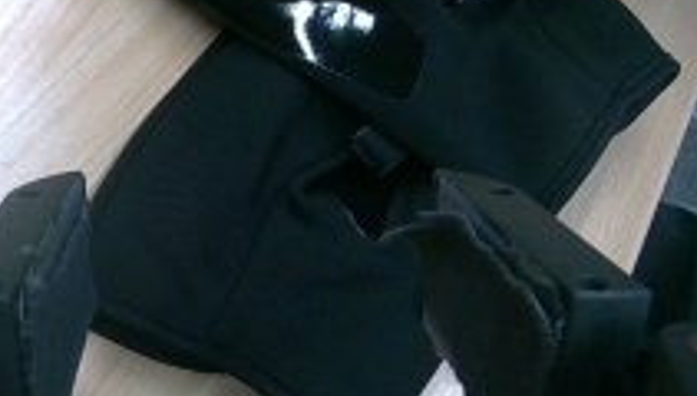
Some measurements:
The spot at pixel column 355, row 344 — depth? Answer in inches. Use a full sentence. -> The depth of the spot at pixel column 355, row 344 is 6.8 in.
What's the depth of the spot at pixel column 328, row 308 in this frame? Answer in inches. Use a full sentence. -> The range from the camera to the spot at pixel column 328, row 308 is 6.9 in.
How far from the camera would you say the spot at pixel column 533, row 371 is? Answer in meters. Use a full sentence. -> The z-distance from the camera to the spot at pixel column 533, row 371 is 0.084 m.
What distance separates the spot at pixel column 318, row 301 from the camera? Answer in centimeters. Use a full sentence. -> The camera is separated from the spot at pixel column 318, row 301 by 17.5 cm.
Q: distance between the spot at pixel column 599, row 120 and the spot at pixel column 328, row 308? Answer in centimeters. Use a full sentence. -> The real-world distance between the spot at pixel column 599, row 120 and the spot at pixel column 328, row 308 is approximately 10.8 cm.
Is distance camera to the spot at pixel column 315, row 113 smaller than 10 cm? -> Nope.
